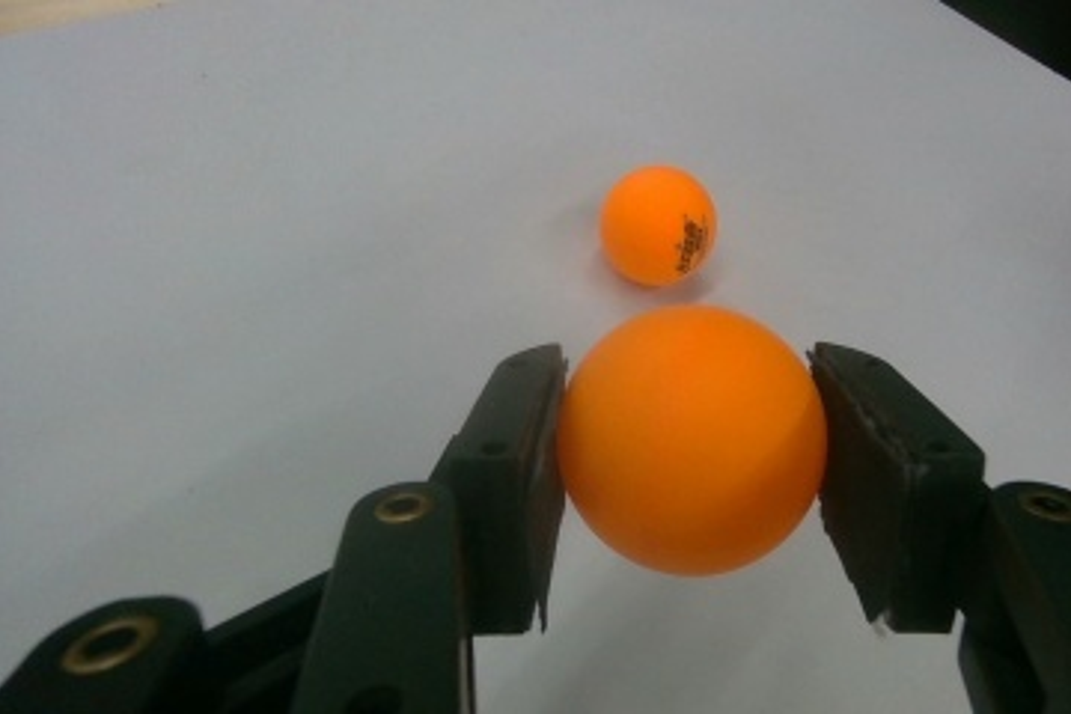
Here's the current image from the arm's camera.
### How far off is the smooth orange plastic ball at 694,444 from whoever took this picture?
7 cm.

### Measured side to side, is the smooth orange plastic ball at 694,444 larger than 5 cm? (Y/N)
N.

